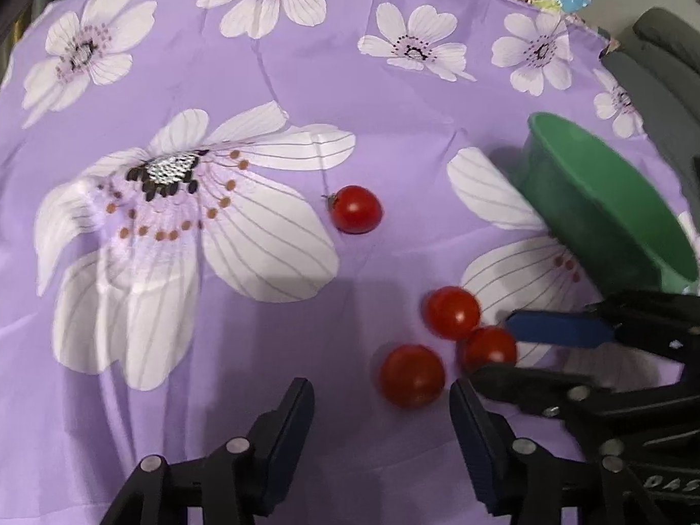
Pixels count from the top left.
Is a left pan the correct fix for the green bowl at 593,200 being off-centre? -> No.
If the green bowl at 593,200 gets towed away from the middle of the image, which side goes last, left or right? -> Left.
